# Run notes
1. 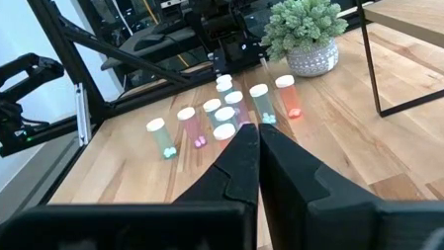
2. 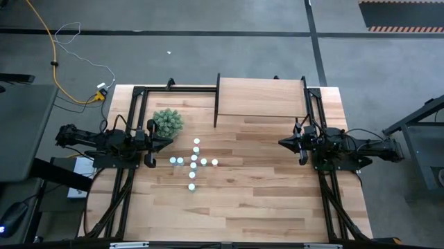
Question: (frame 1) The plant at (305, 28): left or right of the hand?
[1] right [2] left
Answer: 1

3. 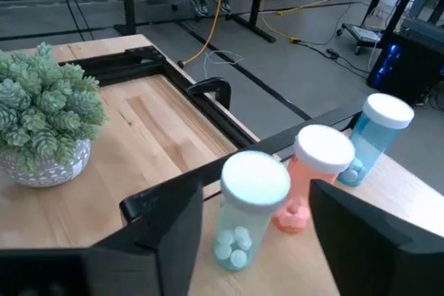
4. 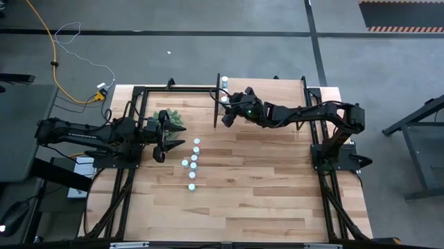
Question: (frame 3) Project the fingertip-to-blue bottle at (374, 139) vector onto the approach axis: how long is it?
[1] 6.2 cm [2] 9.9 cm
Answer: 1

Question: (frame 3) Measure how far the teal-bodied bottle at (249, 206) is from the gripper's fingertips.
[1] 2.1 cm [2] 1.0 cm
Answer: 2

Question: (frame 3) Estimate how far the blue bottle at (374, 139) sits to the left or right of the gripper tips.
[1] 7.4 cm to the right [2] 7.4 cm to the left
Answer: 1

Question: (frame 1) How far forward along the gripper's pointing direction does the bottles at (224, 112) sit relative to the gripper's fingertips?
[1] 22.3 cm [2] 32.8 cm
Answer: 2

